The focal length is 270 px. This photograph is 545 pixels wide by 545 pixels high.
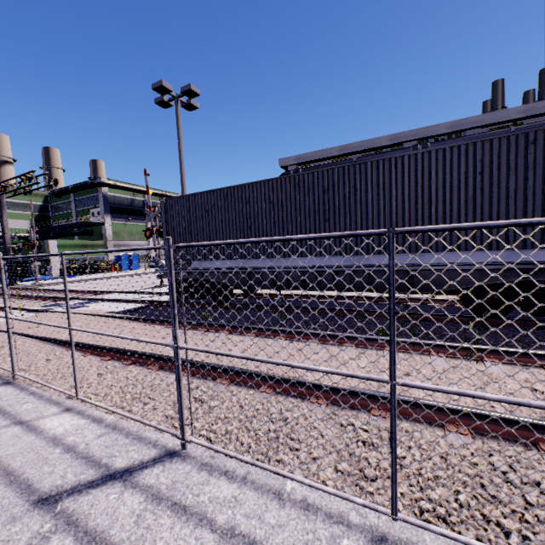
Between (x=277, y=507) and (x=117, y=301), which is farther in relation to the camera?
(x=117, y=301)

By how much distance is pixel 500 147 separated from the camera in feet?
18.6

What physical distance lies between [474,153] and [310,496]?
6991 mm

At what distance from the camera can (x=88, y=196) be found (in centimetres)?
4544

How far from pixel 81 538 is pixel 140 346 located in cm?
417

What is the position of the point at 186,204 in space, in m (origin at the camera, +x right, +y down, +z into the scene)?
(-3.06, -2.42, 9.75)

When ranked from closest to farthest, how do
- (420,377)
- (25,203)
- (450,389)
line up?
1. (450,389)
2. (420,377)
3. (25,203)

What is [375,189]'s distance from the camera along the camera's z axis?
6.87m

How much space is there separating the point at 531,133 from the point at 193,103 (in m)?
14.0

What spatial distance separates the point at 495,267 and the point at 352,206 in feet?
11.0

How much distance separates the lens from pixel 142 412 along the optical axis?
3572mm

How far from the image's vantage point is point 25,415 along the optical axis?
376 centimetres

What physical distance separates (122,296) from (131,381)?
36.3ft

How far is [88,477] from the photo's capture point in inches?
104

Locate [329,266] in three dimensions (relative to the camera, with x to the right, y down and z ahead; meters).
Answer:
(1.55, -0.15, 7.33)

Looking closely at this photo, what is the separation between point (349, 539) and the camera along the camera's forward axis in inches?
77.4

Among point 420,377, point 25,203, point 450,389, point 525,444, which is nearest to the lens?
point 450,389

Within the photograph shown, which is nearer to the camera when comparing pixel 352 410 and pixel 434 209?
pixel 352 410

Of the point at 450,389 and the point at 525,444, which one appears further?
the point at 525,444

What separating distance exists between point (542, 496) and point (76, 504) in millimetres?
3775

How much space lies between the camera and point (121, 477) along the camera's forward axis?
2627 millimetres

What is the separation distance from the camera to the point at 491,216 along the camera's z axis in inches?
229

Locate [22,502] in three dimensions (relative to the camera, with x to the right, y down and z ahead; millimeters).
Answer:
(-2202, 2029, 2400)
